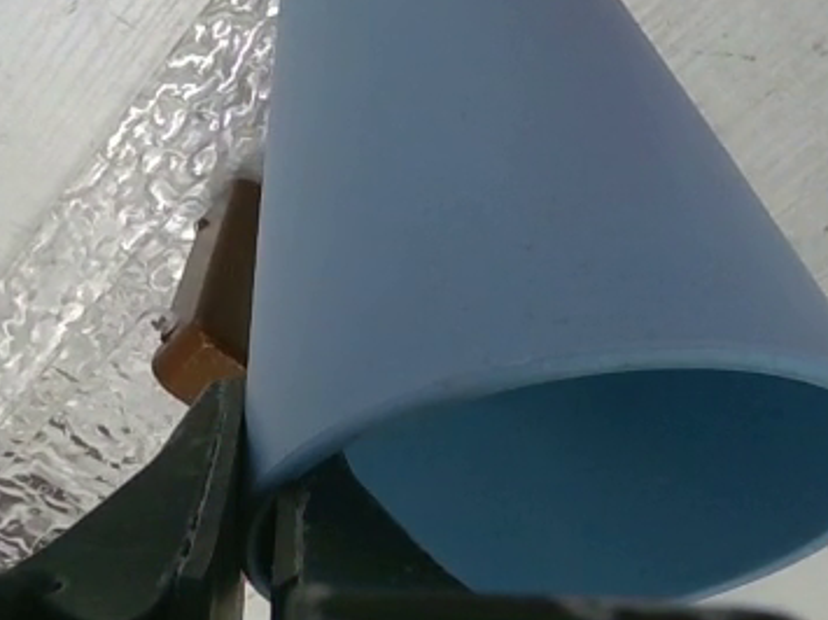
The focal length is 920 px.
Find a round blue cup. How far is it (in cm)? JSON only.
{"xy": [532, 306], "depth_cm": 9.6}
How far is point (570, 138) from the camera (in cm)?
11.5
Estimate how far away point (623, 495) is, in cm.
15.8
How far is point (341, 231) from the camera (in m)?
0.119
